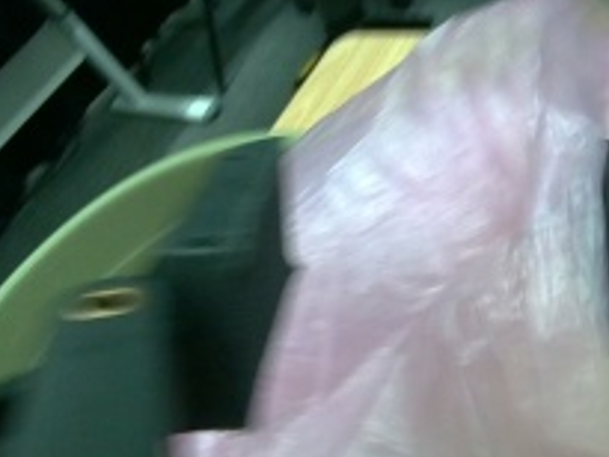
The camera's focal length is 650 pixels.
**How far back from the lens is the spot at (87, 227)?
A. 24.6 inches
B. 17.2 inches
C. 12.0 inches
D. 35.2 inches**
C

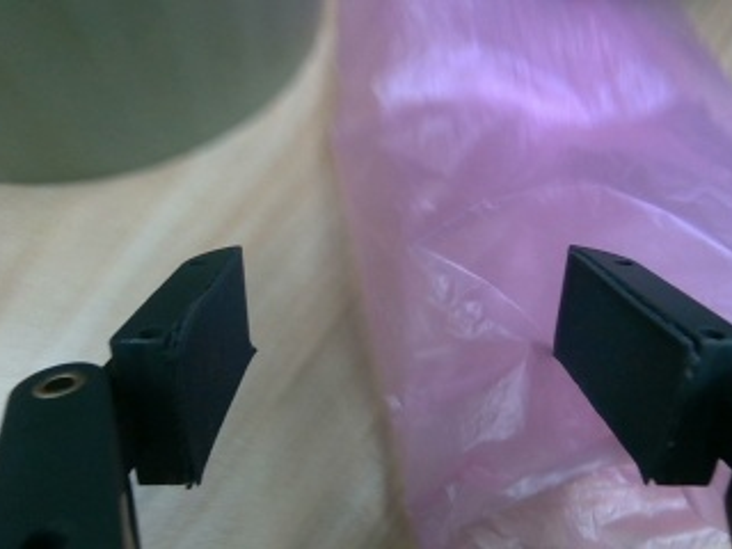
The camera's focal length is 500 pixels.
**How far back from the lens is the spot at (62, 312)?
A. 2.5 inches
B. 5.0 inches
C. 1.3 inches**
B

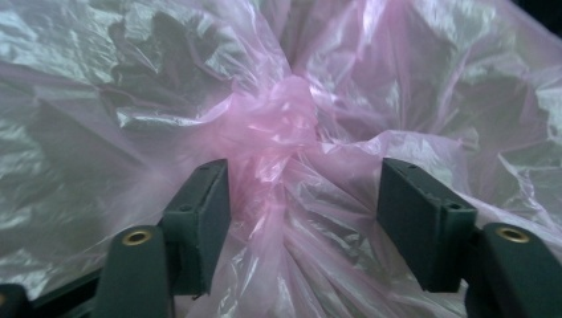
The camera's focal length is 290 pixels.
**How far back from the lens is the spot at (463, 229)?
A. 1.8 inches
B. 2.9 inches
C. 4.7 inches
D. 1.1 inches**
B

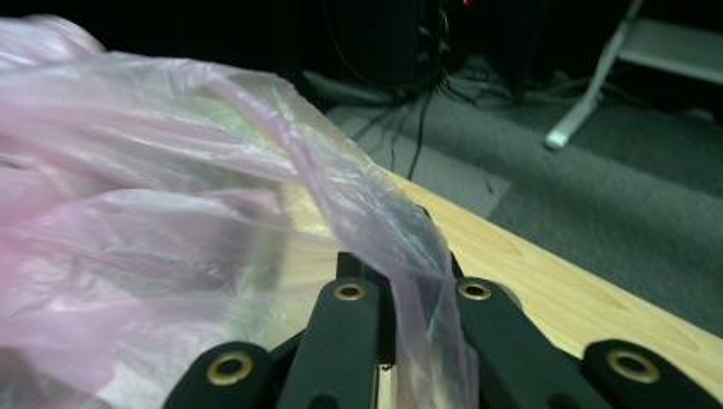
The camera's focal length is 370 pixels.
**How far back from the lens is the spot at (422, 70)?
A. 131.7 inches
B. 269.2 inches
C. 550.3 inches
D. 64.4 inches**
D

